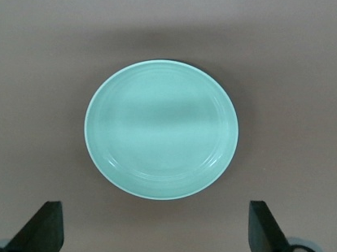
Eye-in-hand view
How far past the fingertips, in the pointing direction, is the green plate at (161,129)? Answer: Approximately 26.4 cm.
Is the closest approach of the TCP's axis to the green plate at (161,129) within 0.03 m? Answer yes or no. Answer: Yes.
